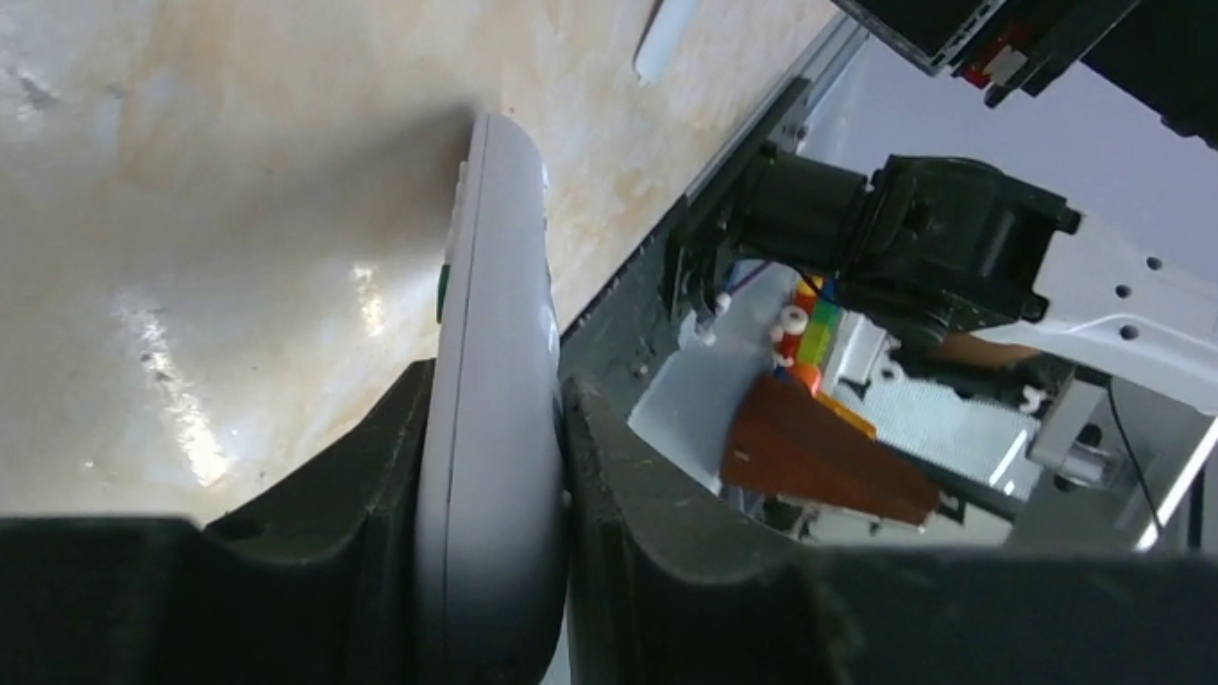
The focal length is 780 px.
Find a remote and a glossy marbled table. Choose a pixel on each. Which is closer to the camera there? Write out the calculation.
Remote: pixel (498, 269), depth ≈ 13.8 cm
Glossy marbled table: pixel (81, 126), depth ≈ 11.4 cm
Comparison: 11.4 < 13.8
Closer: glossy marbled table
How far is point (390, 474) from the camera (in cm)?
9.3
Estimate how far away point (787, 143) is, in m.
0.51
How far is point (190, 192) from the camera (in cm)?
13.5
